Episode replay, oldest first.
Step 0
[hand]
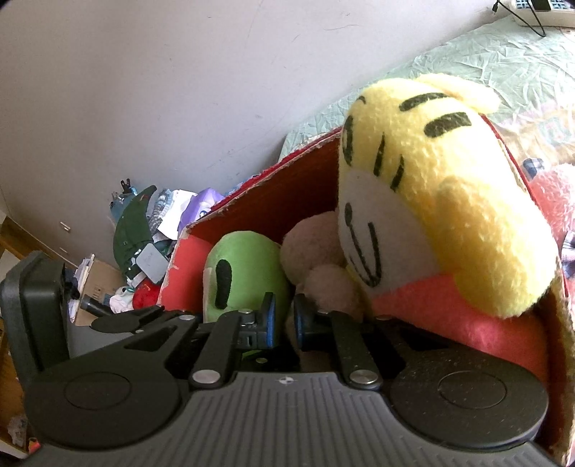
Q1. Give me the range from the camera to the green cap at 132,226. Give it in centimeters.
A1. From the lens, the green cap at 132,226 is about 63.6 centimeters away.

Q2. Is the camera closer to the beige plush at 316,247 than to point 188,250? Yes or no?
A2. Yes

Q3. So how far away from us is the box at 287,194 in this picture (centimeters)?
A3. Seen from the camera, the box at 287,194 lies at a depth of 22.0 centimeters.

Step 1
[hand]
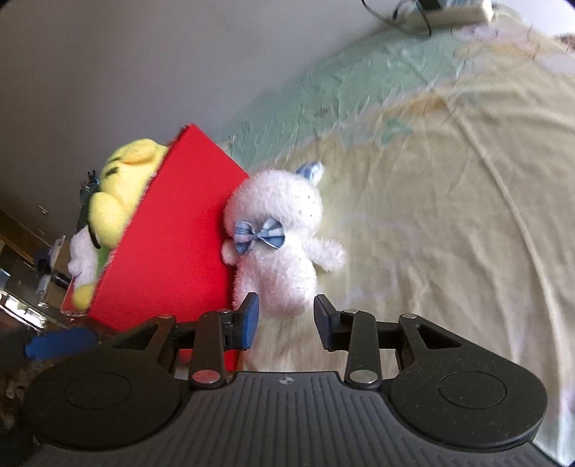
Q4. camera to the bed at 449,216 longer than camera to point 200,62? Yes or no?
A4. No

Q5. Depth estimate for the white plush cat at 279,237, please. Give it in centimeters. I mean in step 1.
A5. The estimated depth of the white plush cat at 279,237 from the camera is 19.1 centimeters.

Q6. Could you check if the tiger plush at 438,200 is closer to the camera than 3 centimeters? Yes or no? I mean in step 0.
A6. No

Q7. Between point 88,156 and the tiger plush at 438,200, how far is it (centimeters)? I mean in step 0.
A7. The 3D distance between the tiger plush at 438,200 and point 88,156 comes to 107.4 centimeters.

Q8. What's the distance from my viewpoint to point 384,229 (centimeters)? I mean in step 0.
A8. The picture puts point 384,229 at a depth of 9.1 centimeters.

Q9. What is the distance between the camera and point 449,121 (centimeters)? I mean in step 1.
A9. Point 449,121 has a depth from the camera of 19.7 centimeters.

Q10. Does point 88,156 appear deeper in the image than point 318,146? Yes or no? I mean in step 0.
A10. Yes

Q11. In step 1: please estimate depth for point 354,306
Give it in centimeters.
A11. The z-distance from the camera to point 354,306 is 16.9 centimeters.

